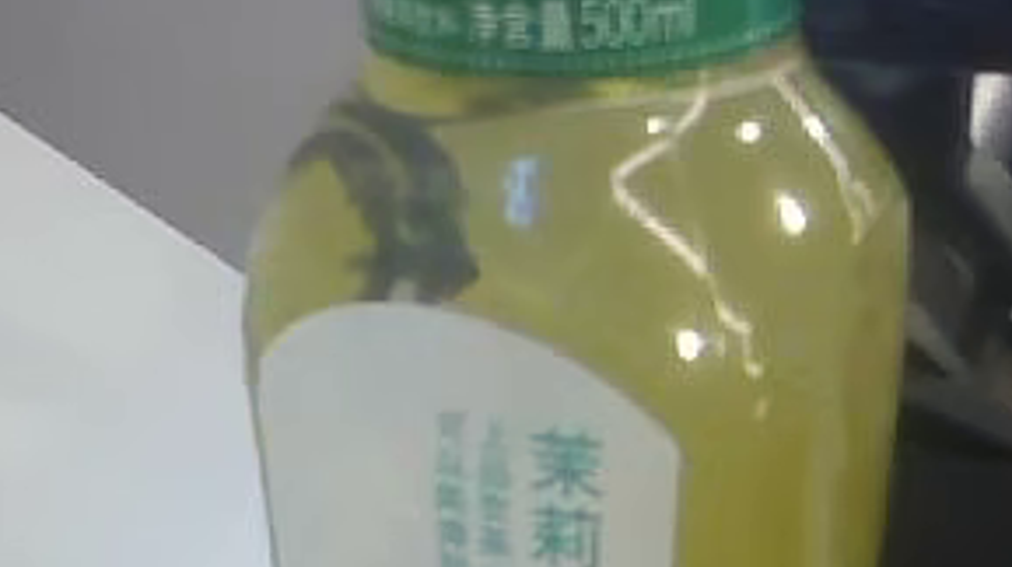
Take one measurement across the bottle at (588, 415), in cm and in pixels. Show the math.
Real span ≈ 7.0 cm
Edges: (253, 405), (894, 425)
Apparent span = sqrt((894 - 253)^2 + (425 - 405)^2) = 641 px
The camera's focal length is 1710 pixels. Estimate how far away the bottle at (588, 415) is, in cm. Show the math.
Distance from the camera = focal length * real span / apparent span = 1710 * 7.0 / 641 = 18.7 cm
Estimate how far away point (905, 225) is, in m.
0.188
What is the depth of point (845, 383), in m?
0.178
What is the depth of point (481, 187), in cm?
16.8
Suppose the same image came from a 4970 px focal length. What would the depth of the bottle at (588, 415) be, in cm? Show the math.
Distance from the camera = focal length * real span / apparent span = 4970 * 7.0 / 641 = 54.3 cm
